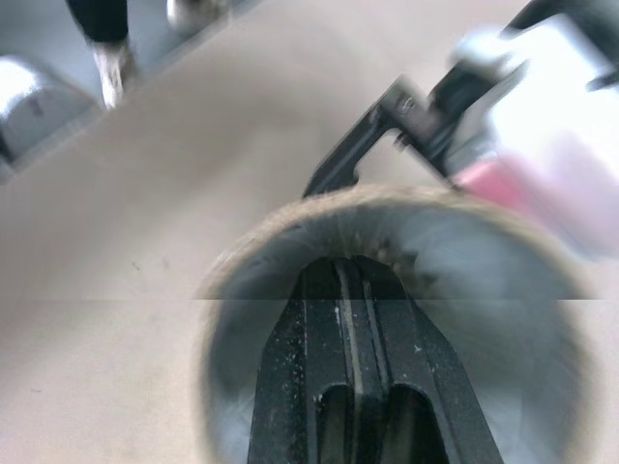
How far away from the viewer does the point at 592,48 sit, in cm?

8.8

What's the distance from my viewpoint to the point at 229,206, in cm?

19.9

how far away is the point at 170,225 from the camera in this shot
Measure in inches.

7.5

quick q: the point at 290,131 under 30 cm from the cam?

yes

